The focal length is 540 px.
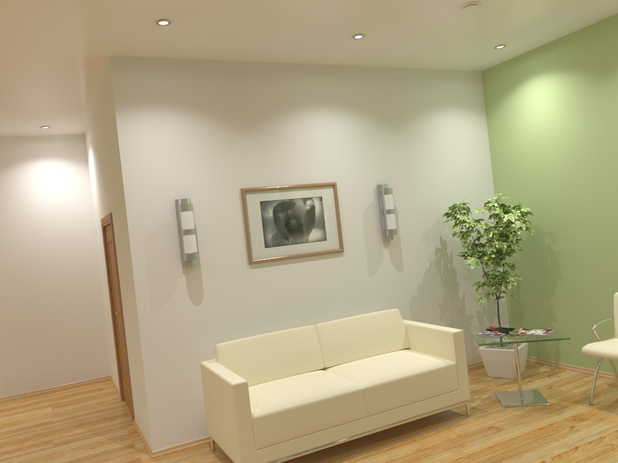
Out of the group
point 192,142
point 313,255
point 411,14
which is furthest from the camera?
point 313,255

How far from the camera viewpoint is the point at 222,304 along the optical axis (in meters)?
4.75

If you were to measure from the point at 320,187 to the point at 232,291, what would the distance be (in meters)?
1.33

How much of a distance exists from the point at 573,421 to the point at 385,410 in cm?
150

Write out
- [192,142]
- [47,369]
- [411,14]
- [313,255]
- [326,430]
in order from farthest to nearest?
[47,369] > [313,255] > [192,142] > [411,14] > [326,430]

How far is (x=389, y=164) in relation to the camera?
5.60m

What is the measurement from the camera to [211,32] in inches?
164

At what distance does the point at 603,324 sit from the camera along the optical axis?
5.16 meters

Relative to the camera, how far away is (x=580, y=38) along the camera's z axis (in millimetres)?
5076

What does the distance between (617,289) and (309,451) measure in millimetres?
3250

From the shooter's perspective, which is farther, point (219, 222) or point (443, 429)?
point (219, 222)

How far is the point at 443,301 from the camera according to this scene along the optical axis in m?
5.84

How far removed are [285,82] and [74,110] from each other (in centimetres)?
255

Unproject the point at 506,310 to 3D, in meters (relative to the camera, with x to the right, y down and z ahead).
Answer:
(2.30, 0.92, 6.24)

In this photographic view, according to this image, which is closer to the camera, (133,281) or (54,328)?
(133,281)

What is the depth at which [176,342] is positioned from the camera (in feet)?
15.0

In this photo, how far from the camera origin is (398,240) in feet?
18.4

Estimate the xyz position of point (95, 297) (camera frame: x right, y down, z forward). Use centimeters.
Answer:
(-290, 90, 726)

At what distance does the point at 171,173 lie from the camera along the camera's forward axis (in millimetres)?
4602

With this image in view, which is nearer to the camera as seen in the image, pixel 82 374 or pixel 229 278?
pixel 229 278

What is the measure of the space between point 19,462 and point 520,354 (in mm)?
4793

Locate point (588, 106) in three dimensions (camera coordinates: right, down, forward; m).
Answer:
(2.65, -1.19, 5.08)

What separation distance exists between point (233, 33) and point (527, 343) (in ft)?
13.8
